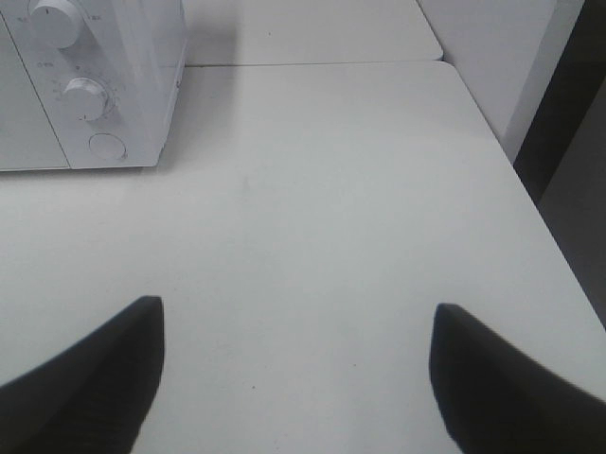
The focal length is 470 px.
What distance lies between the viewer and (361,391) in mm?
358

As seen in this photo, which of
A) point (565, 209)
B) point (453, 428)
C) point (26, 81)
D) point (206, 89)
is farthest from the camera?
point (565, 209)

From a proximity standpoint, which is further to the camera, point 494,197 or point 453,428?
point 494,197

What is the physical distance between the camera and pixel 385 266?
44.1 cm

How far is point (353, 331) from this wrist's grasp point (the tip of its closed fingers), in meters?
0.28

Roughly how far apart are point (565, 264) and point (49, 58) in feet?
1.66

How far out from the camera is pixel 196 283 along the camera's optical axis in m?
0.43

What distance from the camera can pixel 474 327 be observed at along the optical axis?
10.5 centimetres

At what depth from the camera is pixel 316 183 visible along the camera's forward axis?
52.3 cm

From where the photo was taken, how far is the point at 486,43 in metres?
0.61

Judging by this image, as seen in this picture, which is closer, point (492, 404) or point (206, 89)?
point (492, 404)

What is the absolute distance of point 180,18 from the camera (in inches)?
26.30

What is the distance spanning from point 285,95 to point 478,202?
29.6 cm

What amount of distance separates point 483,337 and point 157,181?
47.4cm

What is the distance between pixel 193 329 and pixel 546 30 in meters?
0.45

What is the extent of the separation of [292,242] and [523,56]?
0.33 metres

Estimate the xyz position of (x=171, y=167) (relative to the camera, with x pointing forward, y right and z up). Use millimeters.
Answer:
(542, -150, 47)

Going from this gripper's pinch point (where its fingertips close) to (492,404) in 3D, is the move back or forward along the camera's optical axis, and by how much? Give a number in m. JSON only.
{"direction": "back", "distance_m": 0.029}

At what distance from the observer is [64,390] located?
0.07 metres

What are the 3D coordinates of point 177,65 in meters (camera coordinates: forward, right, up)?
(0.638, -0.169, 0.192)

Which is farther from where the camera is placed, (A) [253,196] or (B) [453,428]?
(A) [253,196]

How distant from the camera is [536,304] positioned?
16.24 inches

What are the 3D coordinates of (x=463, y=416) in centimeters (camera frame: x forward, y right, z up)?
(10.3, 3.5, -4.5)

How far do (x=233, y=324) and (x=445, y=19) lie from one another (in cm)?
58.3

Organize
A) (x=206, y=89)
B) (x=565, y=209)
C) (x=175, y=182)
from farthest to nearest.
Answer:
(x=565, y=209), (x=206, y=89), (x=175, y=182)

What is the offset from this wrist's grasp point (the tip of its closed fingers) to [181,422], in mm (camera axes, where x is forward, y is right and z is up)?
(223, -88, -123)

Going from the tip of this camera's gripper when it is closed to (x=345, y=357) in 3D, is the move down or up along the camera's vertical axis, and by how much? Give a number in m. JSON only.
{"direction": "down", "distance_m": 0.087}
